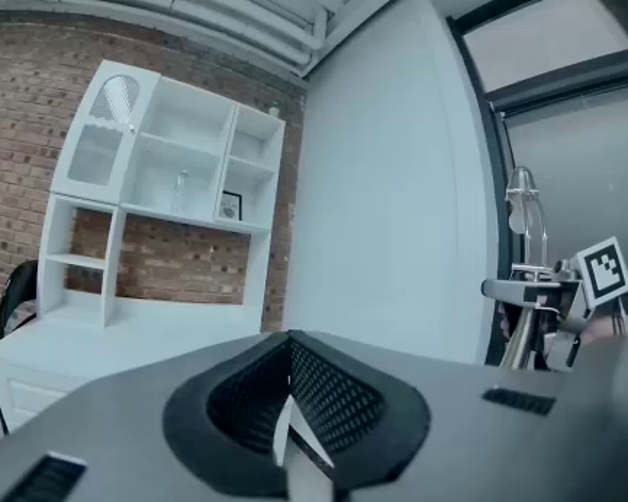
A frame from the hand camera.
| d(point column 459, row 277, point column 325, row 93) (cm) | 141.6 |
| distance camera to point column 306, row 306 (cm) | 129.4 |
| point column 358, row 202 camera depth (cm) | 104.9 |
| estimated depth of point column 205, row 29 (cm) | 85.7 |
| front-most of point column 132, row 171, point column 180, row 132 | point column 132, row 171 |
| measured depth of point column 325, row 93 (cm) | 132.1 |
| distance from camera to point column 459, row 277 (cm) | 67.2 |
